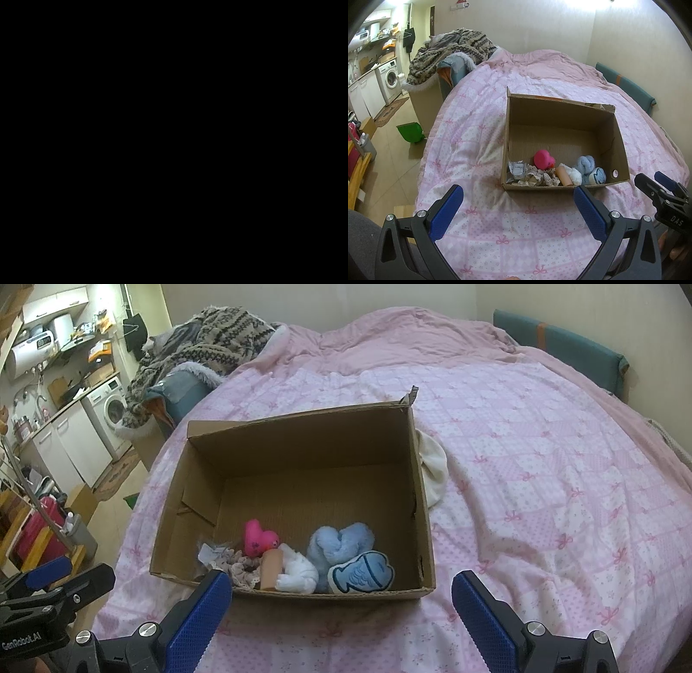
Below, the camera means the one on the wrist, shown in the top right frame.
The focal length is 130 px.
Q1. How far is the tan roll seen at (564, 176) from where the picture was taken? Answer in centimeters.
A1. Roughly 30 centimeters

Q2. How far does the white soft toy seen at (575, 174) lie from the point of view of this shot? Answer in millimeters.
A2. Roughly 308 millimeters

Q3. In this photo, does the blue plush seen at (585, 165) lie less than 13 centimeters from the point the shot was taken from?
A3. No

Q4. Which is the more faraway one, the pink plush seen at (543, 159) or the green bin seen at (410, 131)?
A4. The green bin

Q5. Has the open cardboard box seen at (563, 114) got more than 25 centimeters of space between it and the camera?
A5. Yes

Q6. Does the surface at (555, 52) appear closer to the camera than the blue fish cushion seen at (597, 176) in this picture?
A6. No

